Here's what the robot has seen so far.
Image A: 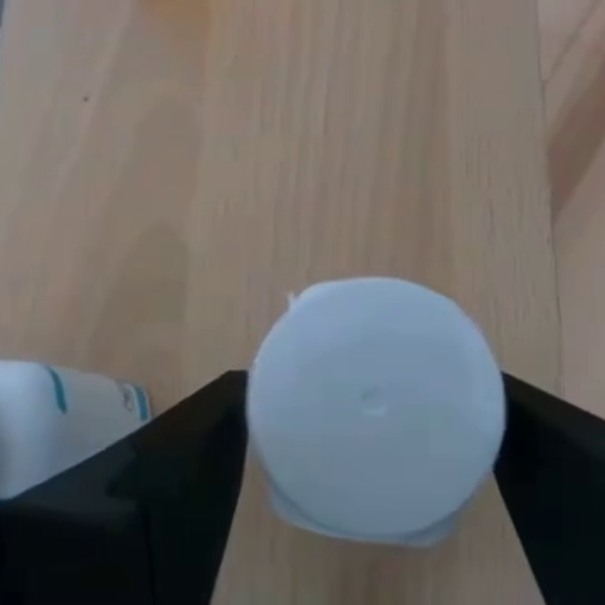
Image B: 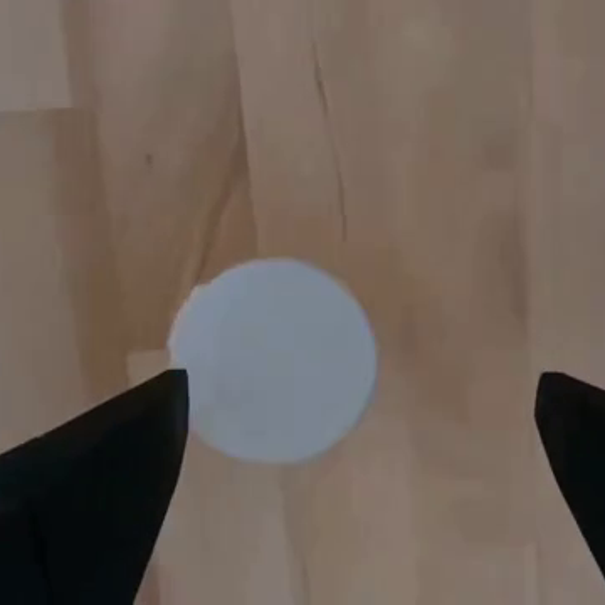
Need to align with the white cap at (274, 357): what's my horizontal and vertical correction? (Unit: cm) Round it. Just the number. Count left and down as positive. (2, -1)
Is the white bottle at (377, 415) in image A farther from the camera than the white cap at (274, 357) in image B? no
